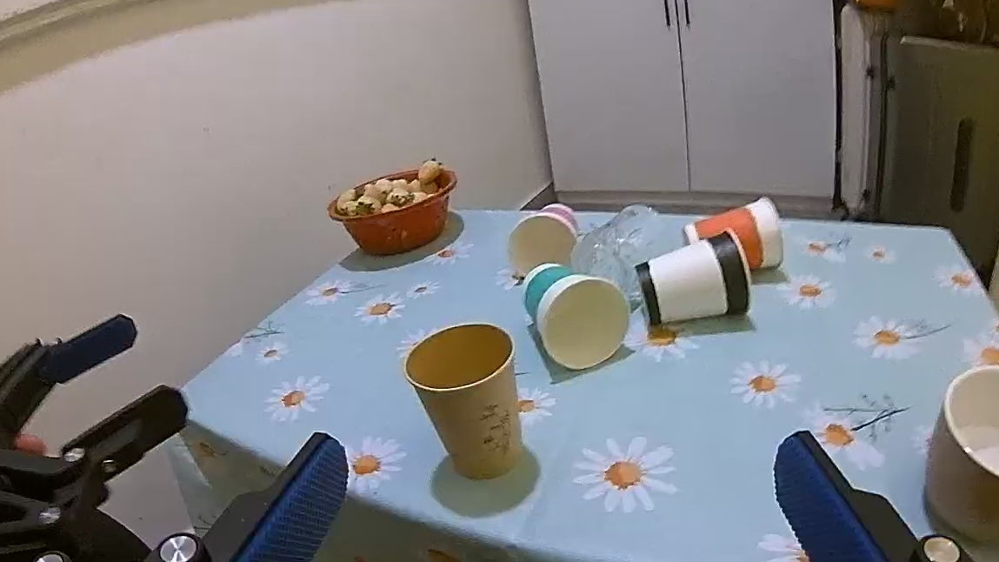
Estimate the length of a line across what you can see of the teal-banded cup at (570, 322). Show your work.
Physical size ~ 7.3 cm
Edges: (558, 363), (585, 275)
Size in pixels = sqrt((585 - 558)**2 + (363 - 275)**2) = 92 px
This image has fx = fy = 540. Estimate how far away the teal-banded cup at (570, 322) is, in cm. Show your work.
Depth = focal length * physical size / size in pixels = 540 * 7.3 / 92 = 42.8 cm
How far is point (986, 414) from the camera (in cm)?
25.4
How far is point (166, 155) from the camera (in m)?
0.645
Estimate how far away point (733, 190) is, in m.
1.736
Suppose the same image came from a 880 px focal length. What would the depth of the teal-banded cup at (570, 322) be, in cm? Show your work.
Depth = focal length * physical size / size in pixels = 880 * 7.3 / 92 = 69.8 cm
